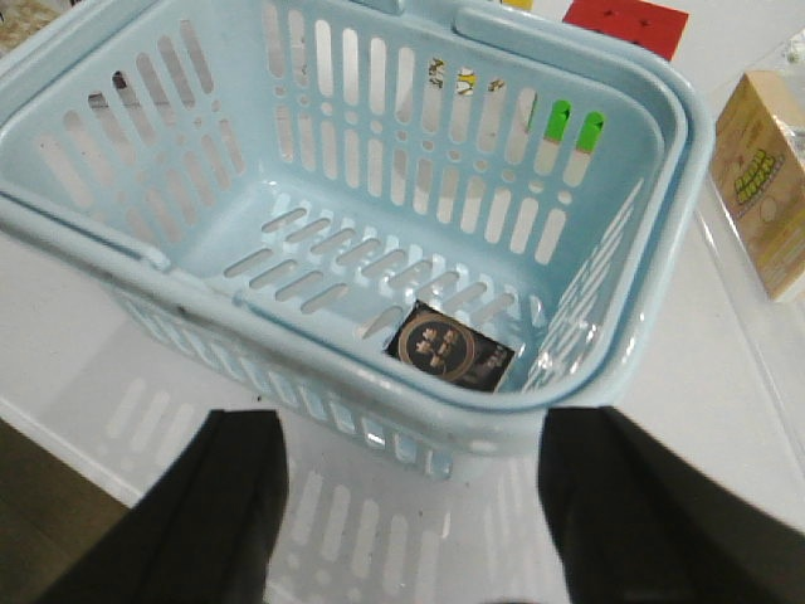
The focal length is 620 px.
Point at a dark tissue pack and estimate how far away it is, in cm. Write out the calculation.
Pixel: (448, 351)
Edges: (401, 326), (501, 378)
Span in pixels = √((501 - 401)² + (378 - 326)²) = 113 px
Real span ≈ 7.1 cm
Depth = focal length × real span / span in pixels = 620 × 7.1 / 113 = 39.0 cm
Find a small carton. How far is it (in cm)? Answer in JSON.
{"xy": [762, 183], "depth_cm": 44.6}
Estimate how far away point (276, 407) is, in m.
0.400
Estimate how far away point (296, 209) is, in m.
0.484
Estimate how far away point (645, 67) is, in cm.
30.7
